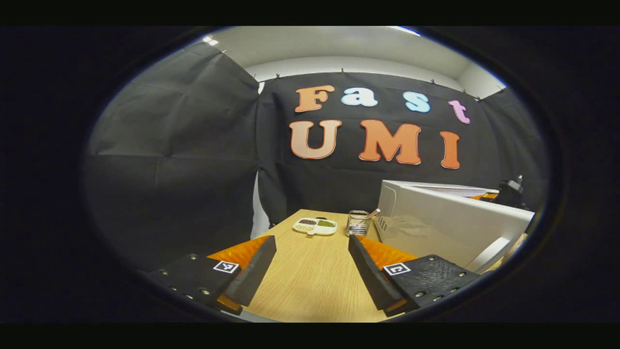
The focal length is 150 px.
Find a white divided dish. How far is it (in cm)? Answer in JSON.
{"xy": [315, 225], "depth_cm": 63.3}
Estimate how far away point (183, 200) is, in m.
0.533
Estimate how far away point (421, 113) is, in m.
0.725
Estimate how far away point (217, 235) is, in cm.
71.2
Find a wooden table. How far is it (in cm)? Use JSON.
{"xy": [315, 281], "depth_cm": 28.3}
